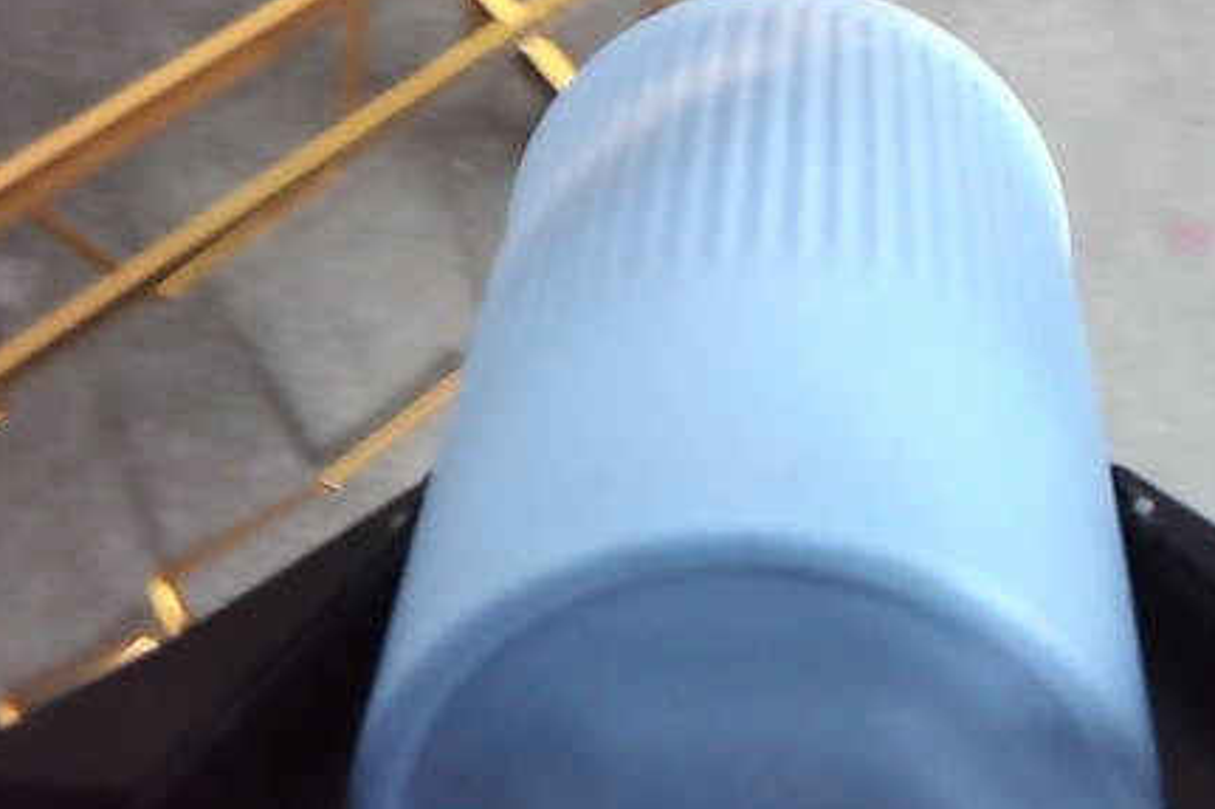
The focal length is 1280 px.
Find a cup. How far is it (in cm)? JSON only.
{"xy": [779, 427], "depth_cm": 8.9}
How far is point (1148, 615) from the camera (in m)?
0.117
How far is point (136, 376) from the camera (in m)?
0.270
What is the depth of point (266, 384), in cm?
27.6
